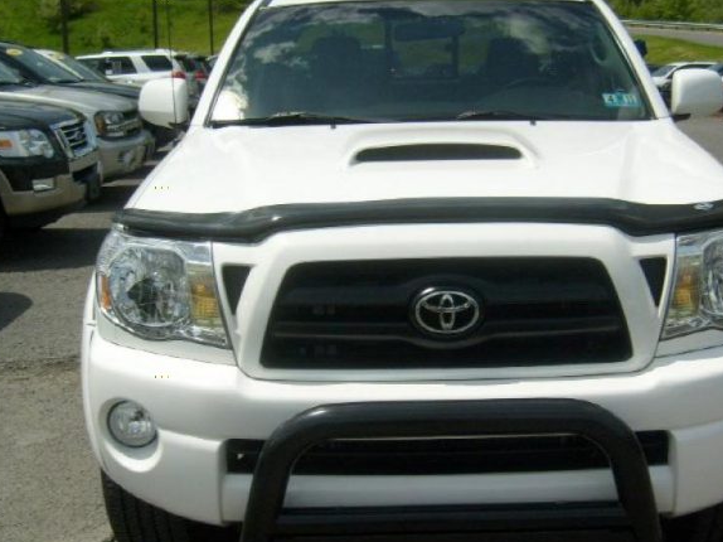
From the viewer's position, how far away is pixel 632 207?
2.82 meters

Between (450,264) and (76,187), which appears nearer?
(450,264)

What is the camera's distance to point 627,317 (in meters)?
2.75

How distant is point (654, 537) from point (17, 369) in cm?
389

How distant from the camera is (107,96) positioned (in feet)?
41.5

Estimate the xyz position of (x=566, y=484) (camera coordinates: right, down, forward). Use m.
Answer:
(0.49, 0.51, 2.71)

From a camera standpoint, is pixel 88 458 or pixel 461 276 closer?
pixel 461 276

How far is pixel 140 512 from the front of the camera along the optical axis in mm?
3153

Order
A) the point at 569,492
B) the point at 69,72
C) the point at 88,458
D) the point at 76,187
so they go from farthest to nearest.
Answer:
the point at 69,72
the point at 76,187
the point at 88,458
the point at 569,492

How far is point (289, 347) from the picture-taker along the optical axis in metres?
2.80

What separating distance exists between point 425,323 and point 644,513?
2.23 ft

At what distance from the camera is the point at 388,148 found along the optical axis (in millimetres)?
3441

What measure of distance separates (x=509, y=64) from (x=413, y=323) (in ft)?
6.11

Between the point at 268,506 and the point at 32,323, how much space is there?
4495 mm

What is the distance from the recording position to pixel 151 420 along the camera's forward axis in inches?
113

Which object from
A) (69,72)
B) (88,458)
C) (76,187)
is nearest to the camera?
(88,458)

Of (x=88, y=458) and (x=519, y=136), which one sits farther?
(x=88, y=458)

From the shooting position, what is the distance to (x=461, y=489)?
8.90ft

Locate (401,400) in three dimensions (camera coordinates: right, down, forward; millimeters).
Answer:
(93, 302, 2690)

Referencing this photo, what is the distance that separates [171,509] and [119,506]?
0.35 m

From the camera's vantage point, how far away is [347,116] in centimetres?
407

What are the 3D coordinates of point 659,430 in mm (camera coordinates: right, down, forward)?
(710, 379, 2712)

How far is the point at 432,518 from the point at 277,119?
184 centimetres
